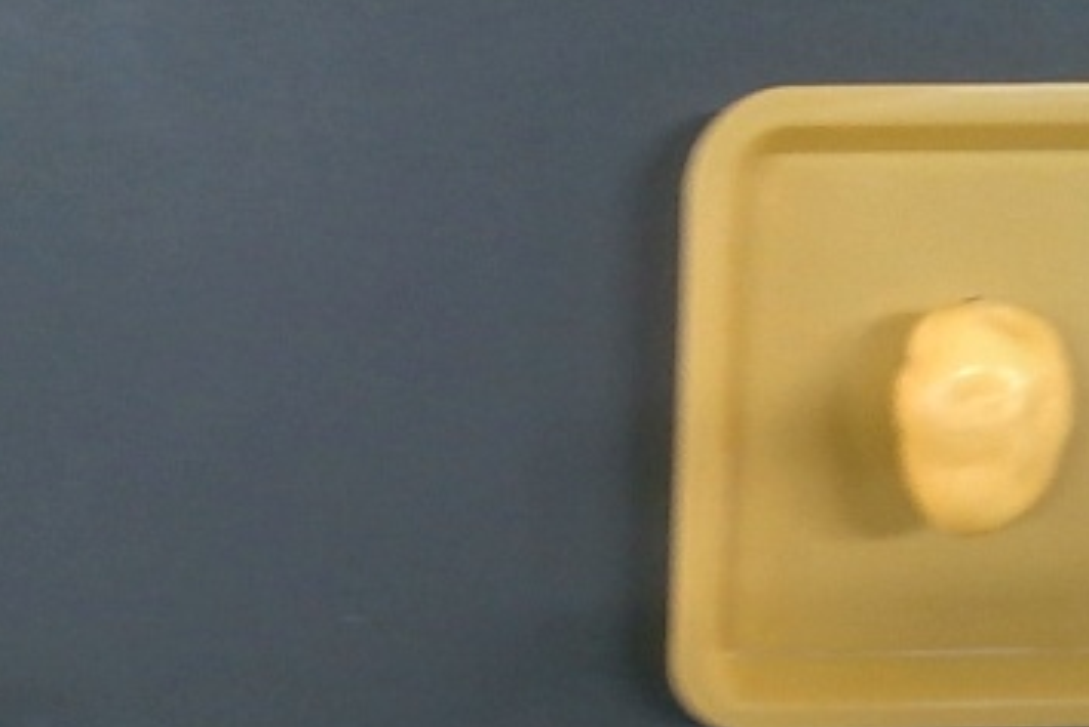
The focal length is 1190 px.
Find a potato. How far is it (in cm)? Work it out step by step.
Pixel: (980, 415)
Endpoints: (983, 302), (983, 532)
Span in pixels = 532 - 302 = 230 px
Physical span ≈ 9.1 cm
Distance from the camera = focal length * physical span / span in pixels = 1190 * 9.1 / 230 = 47.1 cm
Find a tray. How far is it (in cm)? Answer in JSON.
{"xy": [750, 409], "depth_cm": 49.6}
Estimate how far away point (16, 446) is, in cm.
50.7
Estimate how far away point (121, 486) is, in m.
0.512
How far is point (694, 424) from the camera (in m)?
0.484
